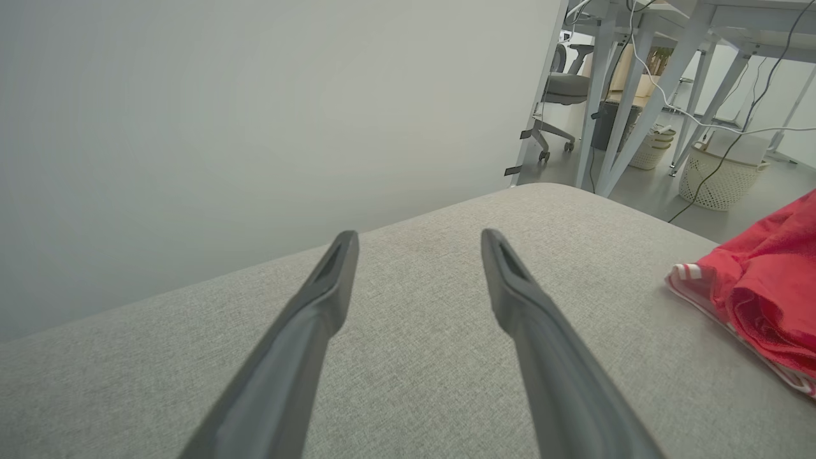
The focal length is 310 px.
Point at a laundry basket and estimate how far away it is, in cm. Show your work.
Location: (729, 183)
Edges: (714, 209), (727, 159)
Apparent size = sqrt((727 - 714)^2 + (209 - 159)^2) = 52 px
Physical size: about 23.1 cm
Depth = focal length * physical size / apparent size = 310 * 23.1 / 52 = 137.7 cm
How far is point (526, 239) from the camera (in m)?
0.351
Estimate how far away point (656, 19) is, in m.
1.048
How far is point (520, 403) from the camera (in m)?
0.179
